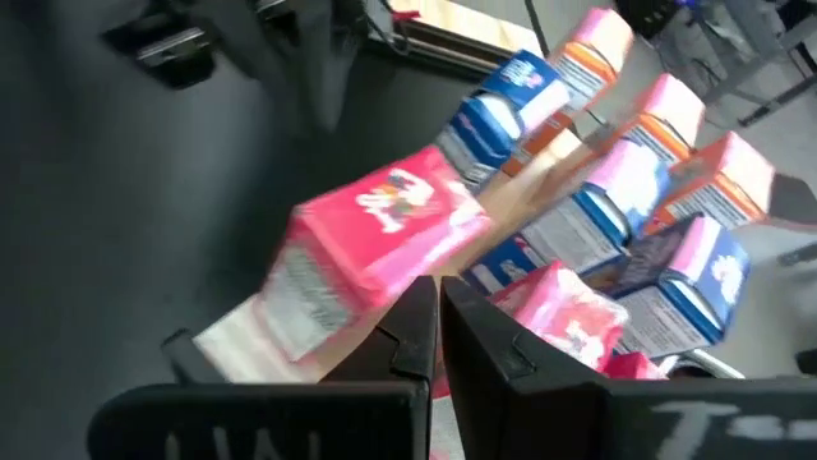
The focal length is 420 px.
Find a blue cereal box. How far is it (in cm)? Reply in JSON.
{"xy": [520, 96], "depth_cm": 20.5}
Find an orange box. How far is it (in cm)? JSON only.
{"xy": [721, 179], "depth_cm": 27.2}
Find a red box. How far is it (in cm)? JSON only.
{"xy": [628, 366], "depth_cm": 17.2}
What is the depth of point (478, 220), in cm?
17.5
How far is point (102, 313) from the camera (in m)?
0.330
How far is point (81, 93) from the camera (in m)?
0.404
